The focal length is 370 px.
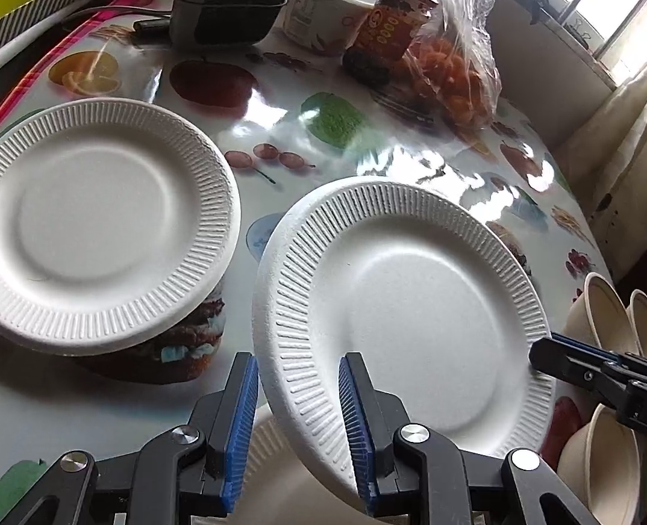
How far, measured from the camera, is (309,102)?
328 millimetres

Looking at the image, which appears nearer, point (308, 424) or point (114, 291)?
point (308, 424)

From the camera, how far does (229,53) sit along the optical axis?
32.9 cm

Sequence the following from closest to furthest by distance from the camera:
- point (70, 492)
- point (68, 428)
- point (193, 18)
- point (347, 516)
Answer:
1. point (70, 492)
2. point (68, 428)
3. point (347, 516)
4. point (193, 18)

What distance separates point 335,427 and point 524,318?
0.136 metres

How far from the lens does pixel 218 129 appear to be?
26.0 centimetres

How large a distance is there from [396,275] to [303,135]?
16.7 centimetres

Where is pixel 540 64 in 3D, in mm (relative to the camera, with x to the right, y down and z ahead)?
(457, -408, 593)

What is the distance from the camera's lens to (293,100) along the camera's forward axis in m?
0.320

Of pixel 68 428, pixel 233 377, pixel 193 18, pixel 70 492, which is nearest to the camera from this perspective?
pixel 70 492

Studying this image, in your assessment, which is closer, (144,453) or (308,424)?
(144,453)

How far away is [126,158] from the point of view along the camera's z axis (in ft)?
0.671

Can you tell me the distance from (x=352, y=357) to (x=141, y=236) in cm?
13.7

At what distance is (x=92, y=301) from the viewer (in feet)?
0.511

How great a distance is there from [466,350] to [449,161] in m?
0.261

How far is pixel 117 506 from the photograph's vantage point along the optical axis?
5.9cm

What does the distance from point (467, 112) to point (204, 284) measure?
0.409 metres

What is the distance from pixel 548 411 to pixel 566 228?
1.234 feet

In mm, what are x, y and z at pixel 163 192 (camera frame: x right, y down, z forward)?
(-95, -42, 205)

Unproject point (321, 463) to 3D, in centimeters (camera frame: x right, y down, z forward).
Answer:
(0.1, 6.8, 11.3)

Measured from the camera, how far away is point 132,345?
0.161m

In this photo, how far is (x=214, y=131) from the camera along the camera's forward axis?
25.7 cm

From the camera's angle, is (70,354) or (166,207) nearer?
(70,354)
